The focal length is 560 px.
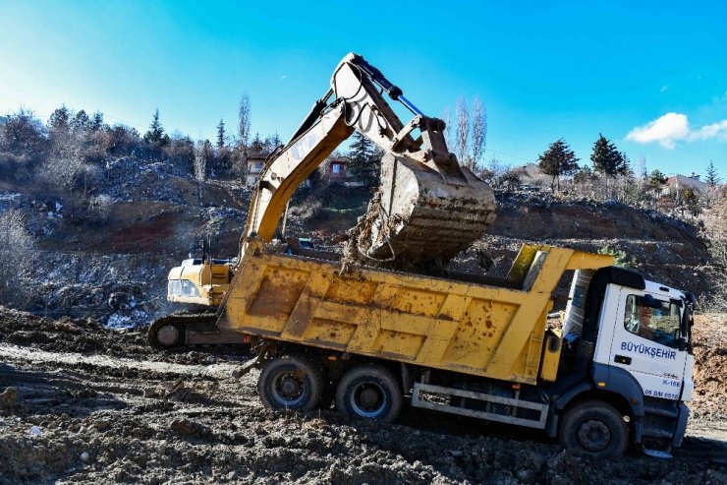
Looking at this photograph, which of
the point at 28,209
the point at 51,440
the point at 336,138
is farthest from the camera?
the point at 28,209

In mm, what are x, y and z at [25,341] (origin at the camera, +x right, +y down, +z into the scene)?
(-6594, 1933, 10875)

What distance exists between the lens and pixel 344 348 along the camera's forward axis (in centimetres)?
648

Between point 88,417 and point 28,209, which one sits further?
point 28,209

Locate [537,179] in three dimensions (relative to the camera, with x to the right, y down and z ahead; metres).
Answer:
(17.80, -6.42, 56.97)

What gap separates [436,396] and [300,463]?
2.31 metres

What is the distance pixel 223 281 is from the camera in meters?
11.9

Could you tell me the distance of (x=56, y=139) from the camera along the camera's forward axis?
1626 inches

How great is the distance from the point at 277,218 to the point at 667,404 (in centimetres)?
623

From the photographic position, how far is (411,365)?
21.8ft

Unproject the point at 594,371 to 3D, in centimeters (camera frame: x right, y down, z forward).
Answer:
(269, 150, 650)

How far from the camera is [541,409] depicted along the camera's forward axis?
253 inches

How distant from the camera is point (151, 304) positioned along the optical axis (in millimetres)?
17859

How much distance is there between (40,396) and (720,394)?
435 inches

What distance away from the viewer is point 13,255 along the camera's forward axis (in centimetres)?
1811

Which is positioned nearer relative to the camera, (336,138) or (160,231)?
(336,138)

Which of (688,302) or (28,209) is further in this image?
(28,209)

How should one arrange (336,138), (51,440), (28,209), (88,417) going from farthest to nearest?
1. (28,209)
2. (336,138)
3. (88,417)
4. (51,440)

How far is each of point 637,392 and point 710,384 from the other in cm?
541

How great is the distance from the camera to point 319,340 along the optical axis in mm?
6508

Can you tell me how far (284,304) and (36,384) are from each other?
148 inches

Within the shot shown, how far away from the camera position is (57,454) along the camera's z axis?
4.77m

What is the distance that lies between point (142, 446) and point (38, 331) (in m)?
8.02
